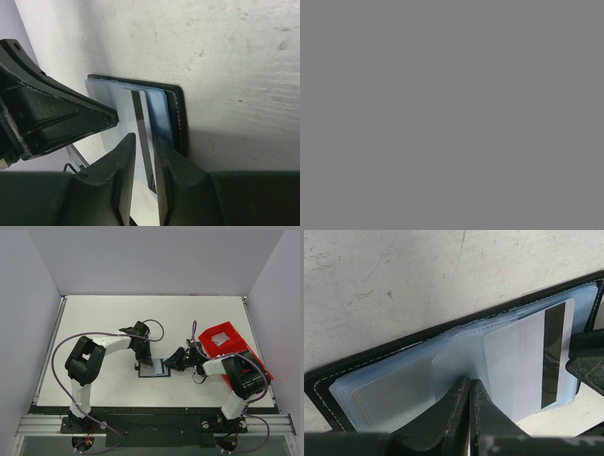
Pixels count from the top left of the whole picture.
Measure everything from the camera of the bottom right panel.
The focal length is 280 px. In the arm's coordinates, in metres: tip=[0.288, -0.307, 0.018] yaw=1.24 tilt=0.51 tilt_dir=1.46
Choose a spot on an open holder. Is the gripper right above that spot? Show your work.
Open holder: at (395, 391)
Going straight down, the gripper lands at: (462, 372)
Error right in the picture: about -0.036 m
Error up in the picture: about 0.014 m (as if seen from straight overhead; perspective puts the point's pixel below the landing spot)
Picture right, in the arm's axes = (cos(yaw), sin(yaw)) = (cos(1.24), sin(1.24)) = (0.325, 0.946)
Picture up, in the arm's axes = (-sin(yaw), cos(yaw)) = (-0.946, 0.325)
Move = error right * picture right + error up * picture up = -0.036 * (0.325, 0.946) + 0.014 * (-0.946, 0.325) = (-0.025, -0.030) m
Goal = tip + move = (0.288, -0.307) + (-0.025, -0.030) = (0.263, -0.337) m
Length of the move = sqrt((-0.025)^2 + (-0.030)^2) = 0.039 m
Lined up (within 0.02 m)? 0.039 >= 0.02, so no
